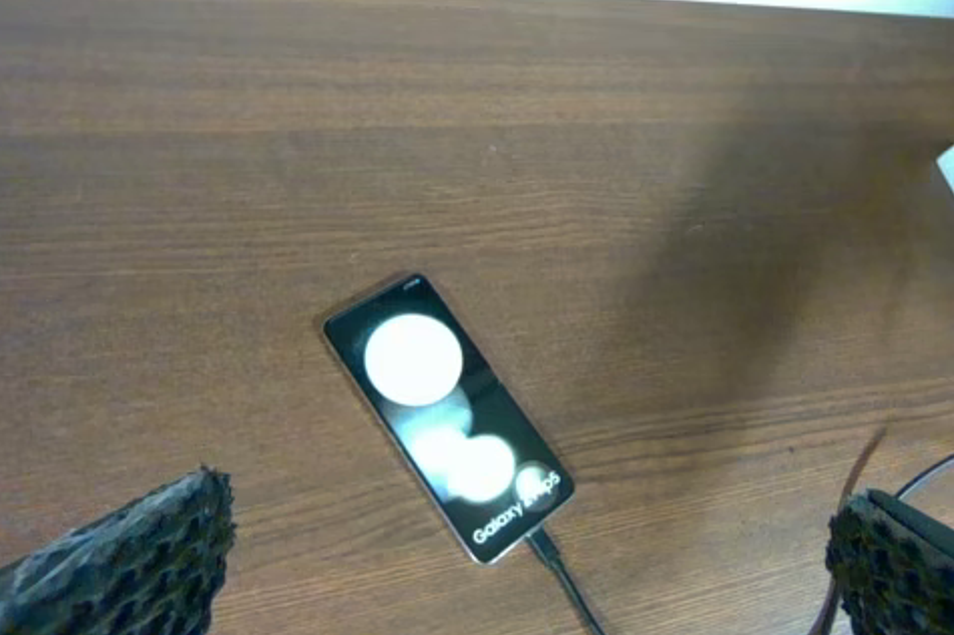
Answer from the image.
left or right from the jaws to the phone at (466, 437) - Left
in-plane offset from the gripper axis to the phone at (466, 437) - Left by 4 centimetres / down by 17 centimetres
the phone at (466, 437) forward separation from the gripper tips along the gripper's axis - 23 centimetres
